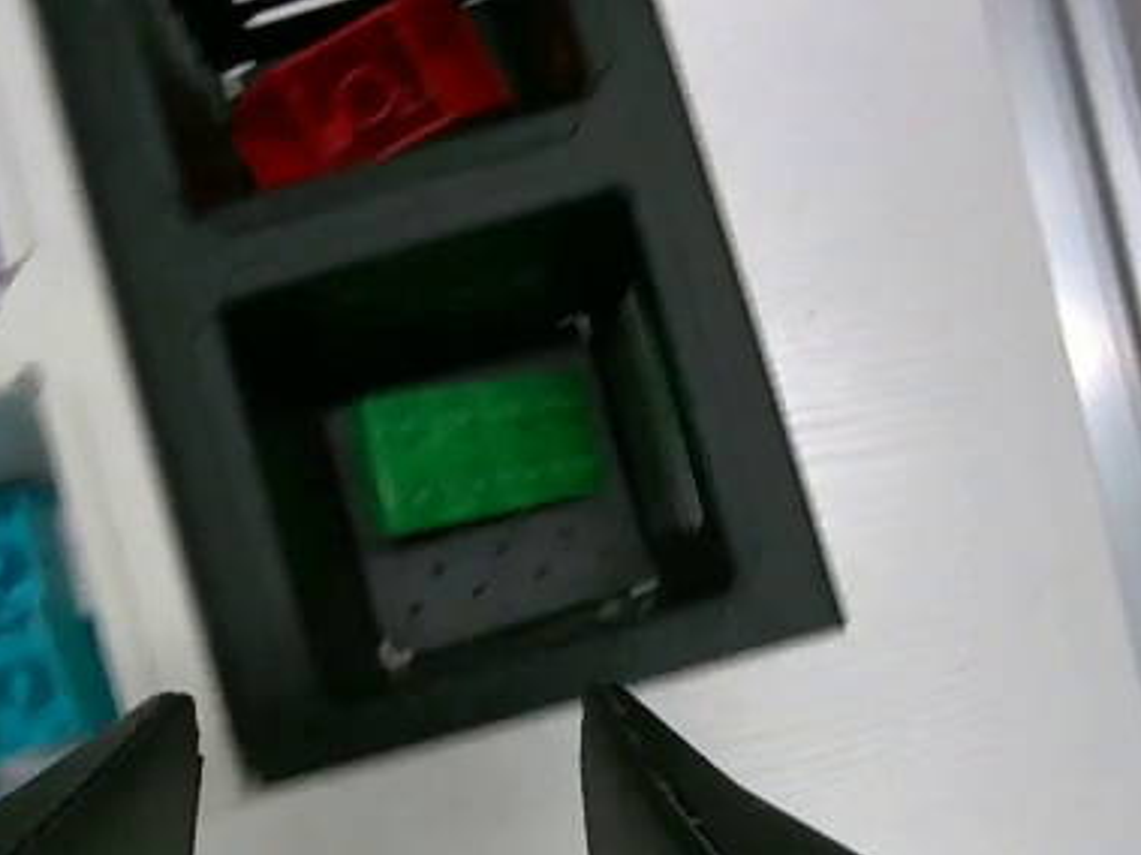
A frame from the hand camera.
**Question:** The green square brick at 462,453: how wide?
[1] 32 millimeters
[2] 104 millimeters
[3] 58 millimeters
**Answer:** [1] 32 millimeters

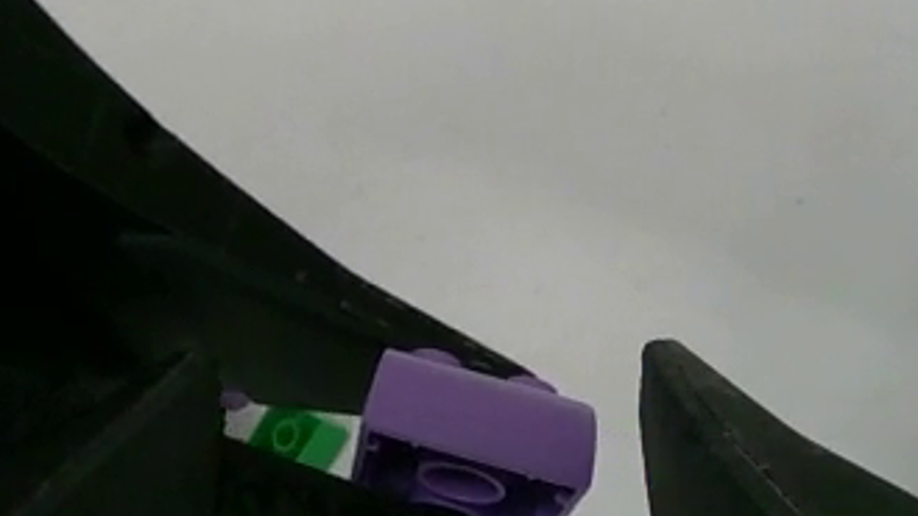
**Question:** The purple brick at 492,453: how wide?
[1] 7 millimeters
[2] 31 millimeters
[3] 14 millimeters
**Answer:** [2] 31 millimeters

